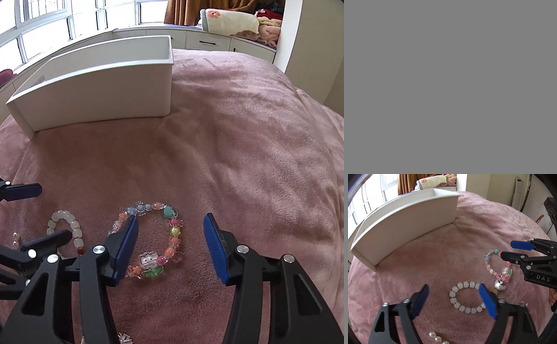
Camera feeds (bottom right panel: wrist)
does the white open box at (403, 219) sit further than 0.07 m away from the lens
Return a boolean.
True
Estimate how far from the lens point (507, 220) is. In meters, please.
~0.185 m.
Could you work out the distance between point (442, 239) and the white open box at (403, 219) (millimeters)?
~101 mm.
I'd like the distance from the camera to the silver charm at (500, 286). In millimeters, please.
~126 mm.
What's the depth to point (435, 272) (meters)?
~0.141 m.
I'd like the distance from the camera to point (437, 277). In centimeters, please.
~13.7 cm.
